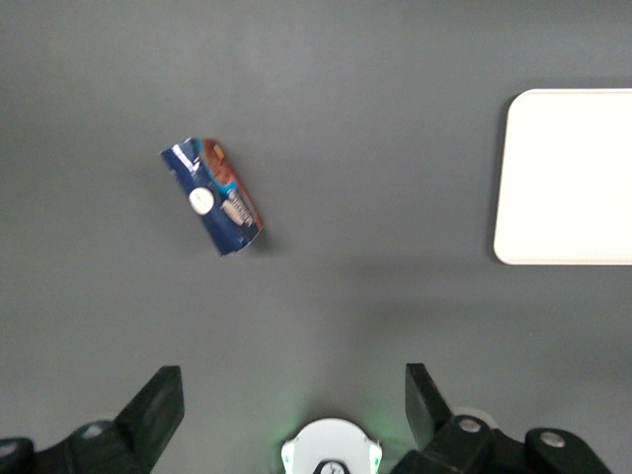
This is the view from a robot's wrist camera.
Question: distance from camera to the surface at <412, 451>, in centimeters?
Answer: 8.7 centimeters from the camera.

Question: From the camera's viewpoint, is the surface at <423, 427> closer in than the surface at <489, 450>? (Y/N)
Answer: N

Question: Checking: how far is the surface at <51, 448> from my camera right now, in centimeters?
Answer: It's 10.6 centimeters away.

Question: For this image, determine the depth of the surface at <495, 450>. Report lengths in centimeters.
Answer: Close to 9.8 centimeters.

